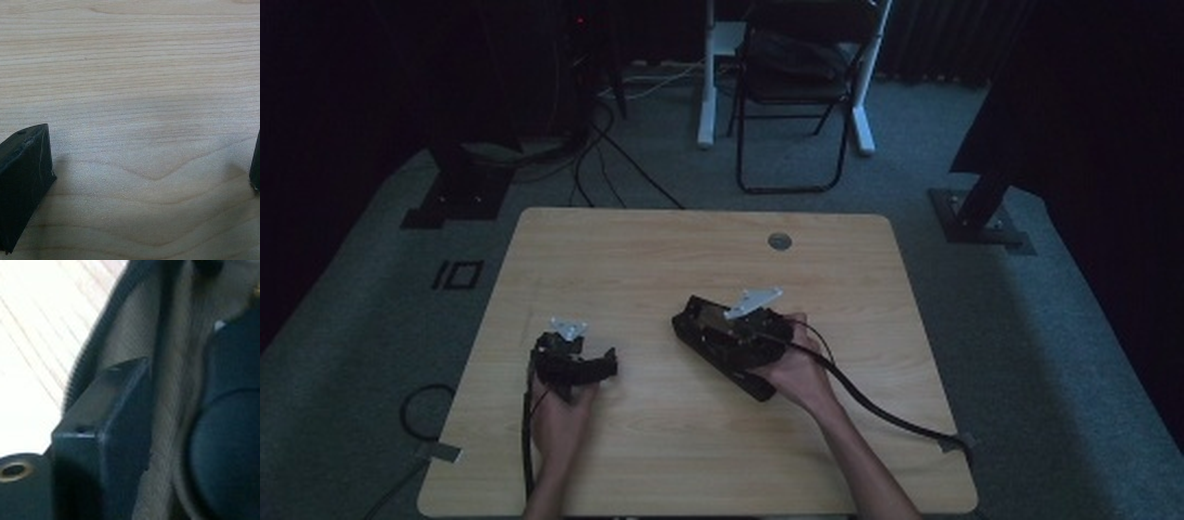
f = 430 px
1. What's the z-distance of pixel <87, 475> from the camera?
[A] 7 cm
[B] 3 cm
A
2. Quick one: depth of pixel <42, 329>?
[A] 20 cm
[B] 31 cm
A
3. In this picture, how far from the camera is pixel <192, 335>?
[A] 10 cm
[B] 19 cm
B
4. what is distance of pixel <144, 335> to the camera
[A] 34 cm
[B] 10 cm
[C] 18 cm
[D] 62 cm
C
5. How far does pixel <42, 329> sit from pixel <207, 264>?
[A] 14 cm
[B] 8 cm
B
